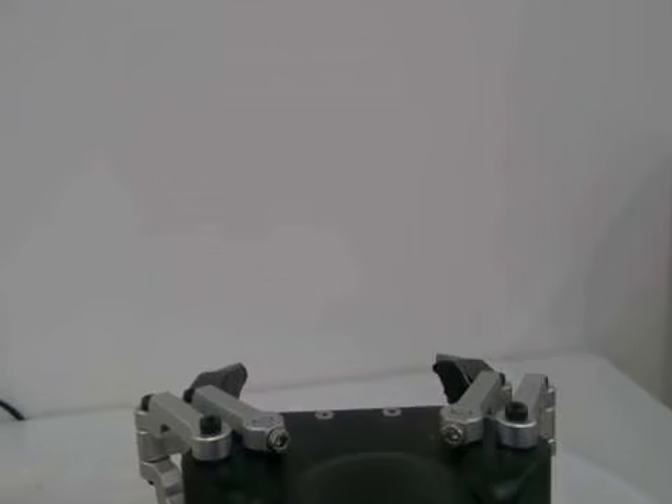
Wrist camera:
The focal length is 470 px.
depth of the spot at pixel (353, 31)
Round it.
48 centimetres.
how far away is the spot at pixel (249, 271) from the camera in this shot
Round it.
54 centimetres.
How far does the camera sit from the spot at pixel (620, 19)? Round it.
48 centimetres.
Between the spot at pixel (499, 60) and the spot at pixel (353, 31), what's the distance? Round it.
15 centimetres.
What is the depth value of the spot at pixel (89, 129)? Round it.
51 centimetres.
